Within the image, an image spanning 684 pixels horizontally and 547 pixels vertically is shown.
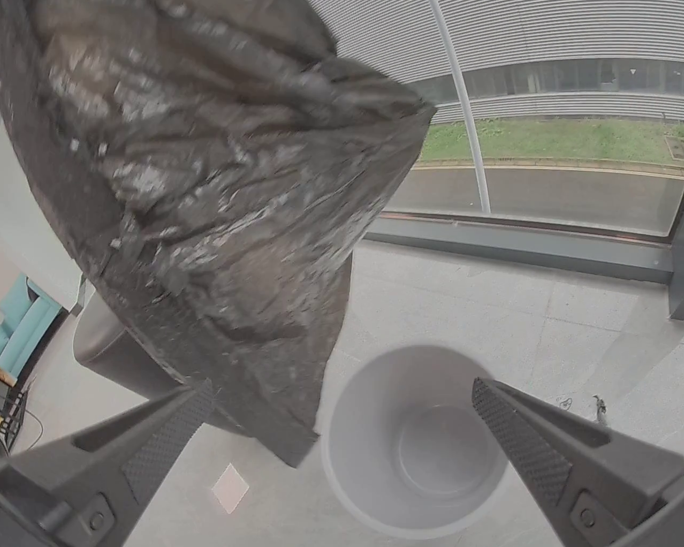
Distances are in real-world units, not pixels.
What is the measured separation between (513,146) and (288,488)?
86.3 centimetres

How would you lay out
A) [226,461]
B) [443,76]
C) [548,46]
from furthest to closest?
[226,461] → [443,76] → [548,46]

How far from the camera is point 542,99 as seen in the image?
379 mm

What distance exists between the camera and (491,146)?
52.8 cm

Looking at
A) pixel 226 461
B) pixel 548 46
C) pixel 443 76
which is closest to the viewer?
pixel 548 46

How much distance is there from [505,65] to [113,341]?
74.2 centimetres

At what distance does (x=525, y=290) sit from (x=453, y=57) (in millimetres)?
493

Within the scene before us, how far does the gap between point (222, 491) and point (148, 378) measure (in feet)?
1.40

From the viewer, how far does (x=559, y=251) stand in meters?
0.50

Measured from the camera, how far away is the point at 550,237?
0.53m

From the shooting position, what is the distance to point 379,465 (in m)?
0.41

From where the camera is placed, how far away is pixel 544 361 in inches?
17.62

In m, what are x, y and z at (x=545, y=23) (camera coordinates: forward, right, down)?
(0.263, 0.319, -0.371)

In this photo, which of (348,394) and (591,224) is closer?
(348,394)

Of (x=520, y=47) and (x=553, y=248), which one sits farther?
(x=553, y=248)

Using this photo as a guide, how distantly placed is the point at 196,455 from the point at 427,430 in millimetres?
621

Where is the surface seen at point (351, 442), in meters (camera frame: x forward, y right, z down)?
(0.357, 0.014, 0.234)

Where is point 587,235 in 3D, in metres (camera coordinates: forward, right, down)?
(0.482, 0.536, -0.069)

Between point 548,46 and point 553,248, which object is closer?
point 548,46

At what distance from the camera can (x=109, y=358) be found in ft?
1.00

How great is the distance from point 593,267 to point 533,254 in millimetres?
136

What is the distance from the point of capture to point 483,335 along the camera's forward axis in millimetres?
540

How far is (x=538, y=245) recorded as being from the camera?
53.8cm
